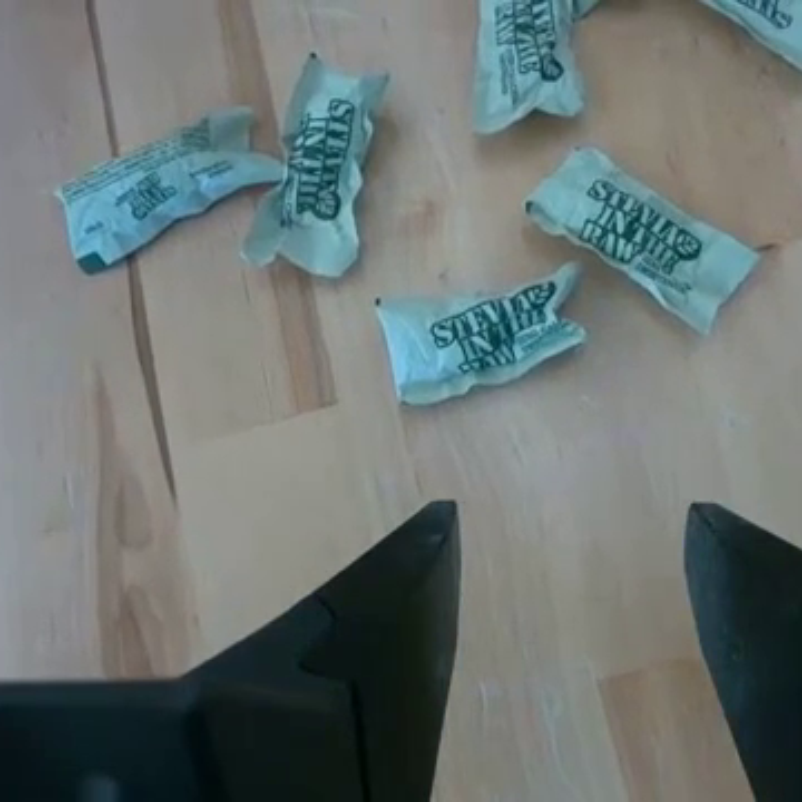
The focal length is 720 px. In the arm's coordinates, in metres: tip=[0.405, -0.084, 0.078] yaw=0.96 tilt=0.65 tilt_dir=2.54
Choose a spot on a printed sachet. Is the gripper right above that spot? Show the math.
Printed sachet: at (480, 335)
Going straight down, the gripper lands at: (554, 570)
Offset right in the picture: about -0.018 m
Offset up in the picture: about 0.053 m
Picture right, in the arm's axes = (cos(yaw), sin(yaw)) = (cos(0.96), sin(0.96)) = (0.574, 0.819)
Picture up, in the arm's axes = (-sin(yaw), cos(yaw)) = (-0.819, 0.574)
Move = offset right * picture right + offset up * picture up = -0.018 * (0.574, 0.819) + 0.053 * (-0.819, 0.574) = (-0.054, 0.016) m
New position = tip + move = (0.405, -0.084) + (-0.054, 0.016) = (0.351, -0.068) m
Length of the move = sqrt((-0.054)^2 + 0.016^2) = 0.056 m
Lined up (within 0.02 m)? 0.056 >= 0.02, so no
